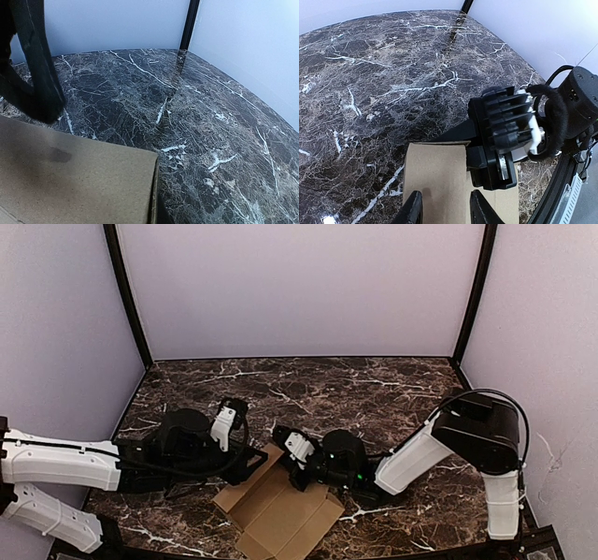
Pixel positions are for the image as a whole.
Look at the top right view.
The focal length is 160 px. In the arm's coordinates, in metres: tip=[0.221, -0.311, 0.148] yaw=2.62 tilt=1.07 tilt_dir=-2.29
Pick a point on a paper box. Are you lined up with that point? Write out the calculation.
Paper box: pixel (437, 172)
Spot straight below the gripper: (439, 199)
Gap right in the image ~ -0.002 m
Gap up in the image ~ 0.022 m
Image right, in the arm's axes = (cos(yaw), sin(yaw)) = (cos(2.62), sin(2.62)) = (-0.867, 0.498)
Image up, in the arm's axes = (-sin(yaw), cos(yaw)) = (-0.498, -0.867)
Move = gap right * image right + gap up * image up = -0.002 * (-0.867, 0.498) + 0.022 * (-0.498, -0.867) = (-0.009, -0.020) m
Goal = tip + move = (0.221, -0.311) + (-0.009, -0.020) = (0.212, -0.331) m
Distance to move = sqrt((-0.009)**2 + (-0.020)**2) = 0.022 m
Lined up (within 0.02 m)? 0.022 >= 0.02, so no
